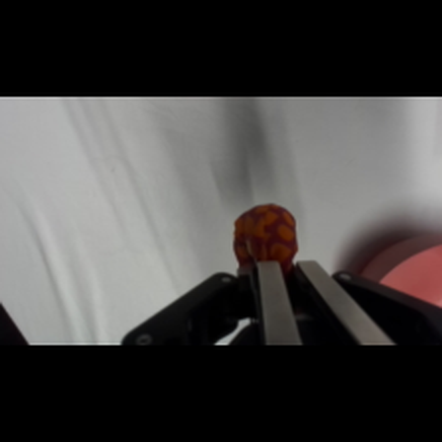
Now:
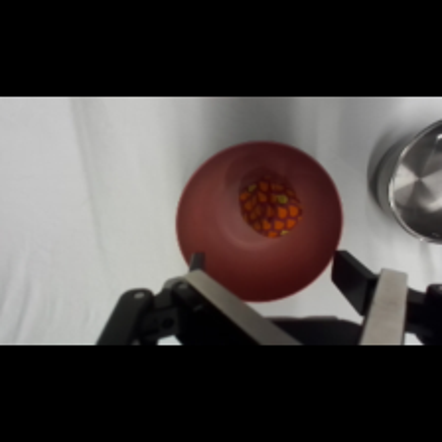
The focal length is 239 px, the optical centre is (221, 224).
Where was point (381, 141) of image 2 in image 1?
out of view
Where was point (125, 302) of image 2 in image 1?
on the gripper
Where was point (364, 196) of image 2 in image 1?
out of view
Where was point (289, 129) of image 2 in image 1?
out of view
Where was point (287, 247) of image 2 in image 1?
out of view
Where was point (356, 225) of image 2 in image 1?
out of view
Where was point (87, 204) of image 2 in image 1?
hidden
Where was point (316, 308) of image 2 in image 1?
out of view
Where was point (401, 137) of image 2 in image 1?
out of view
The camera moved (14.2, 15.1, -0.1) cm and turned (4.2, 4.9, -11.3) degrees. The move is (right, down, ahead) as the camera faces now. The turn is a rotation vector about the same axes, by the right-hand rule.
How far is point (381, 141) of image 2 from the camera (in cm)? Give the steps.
Match in image 1: out of view, so can't triangulate
Depth by eye ≈ 28.1 cm
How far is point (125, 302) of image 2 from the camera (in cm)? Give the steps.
Match in image 1: it moves with the camera, so can't triangulate
Depth by eye ≈ 9.5 cm
